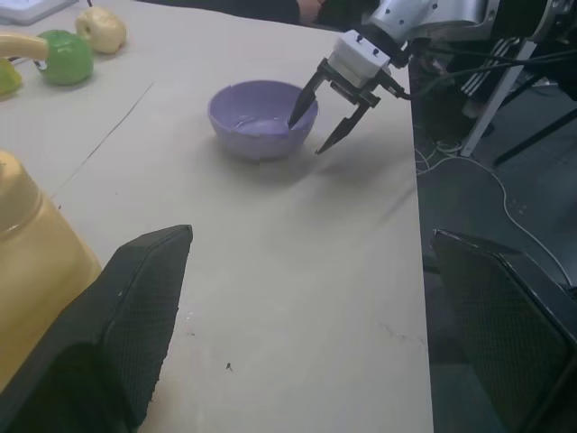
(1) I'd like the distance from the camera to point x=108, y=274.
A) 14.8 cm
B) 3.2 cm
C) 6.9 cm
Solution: C
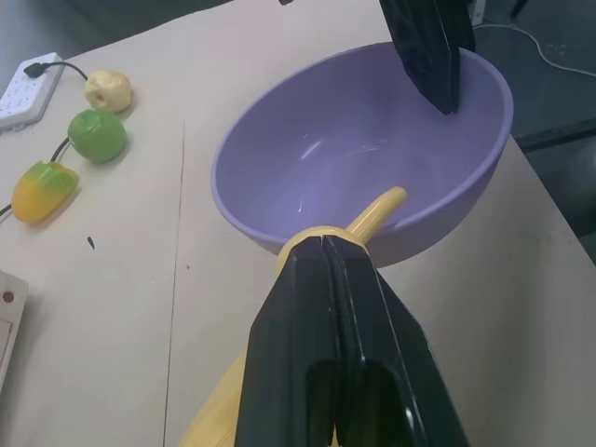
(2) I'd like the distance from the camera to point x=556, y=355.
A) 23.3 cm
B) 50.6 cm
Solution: A
